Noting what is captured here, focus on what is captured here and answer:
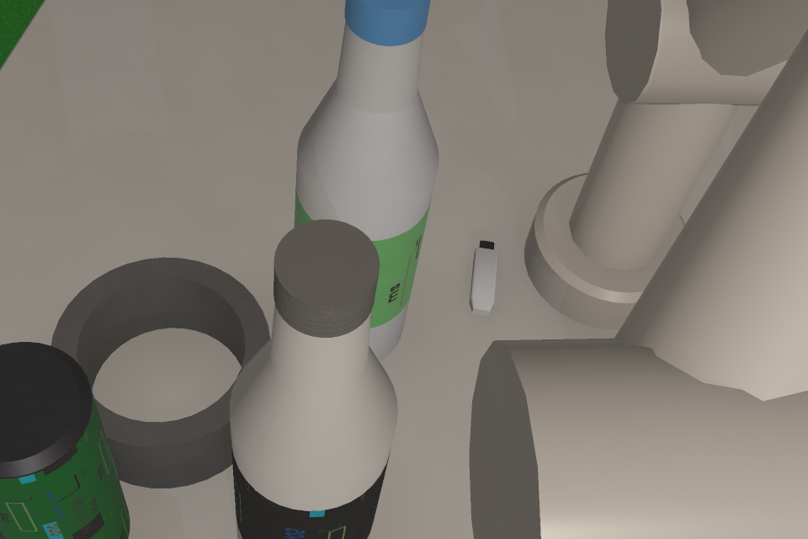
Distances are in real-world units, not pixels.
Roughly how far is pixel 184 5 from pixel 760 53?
407mm

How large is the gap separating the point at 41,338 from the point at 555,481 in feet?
1.305

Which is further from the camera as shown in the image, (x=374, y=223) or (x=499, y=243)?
(x=499, y=243)

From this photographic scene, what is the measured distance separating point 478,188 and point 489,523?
396mm

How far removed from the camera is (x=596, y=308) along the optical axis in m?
0.550

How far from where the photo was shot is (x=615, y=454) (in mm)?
196

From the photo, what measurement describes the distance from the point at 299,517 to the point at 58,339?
6.44 inches

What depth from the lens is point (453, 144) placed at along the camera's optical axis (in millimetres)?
631

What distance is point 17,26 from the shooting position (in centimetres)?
155.2

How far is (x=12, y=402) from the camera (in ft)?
1.200

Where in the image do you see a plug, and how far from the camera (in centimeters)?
[484,279], 57.0 centimeters

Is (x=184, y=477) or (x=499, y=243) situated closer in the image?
(x=184, y=477)

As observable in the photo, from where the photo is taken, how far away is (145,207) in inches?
22.87

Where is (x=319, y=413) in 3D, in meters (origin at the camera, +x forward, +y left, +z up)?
(0.336, 0.027, -0.046)

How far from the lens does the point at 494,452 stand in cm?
22.8

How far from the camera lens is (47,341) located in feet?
1.735

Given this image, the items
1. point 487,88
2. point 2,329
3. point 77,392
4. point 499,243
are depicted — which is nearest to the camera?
point 77,392

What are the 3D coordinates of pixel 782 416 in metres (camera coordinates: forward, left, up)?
(0.204, -0.074, -0.029)
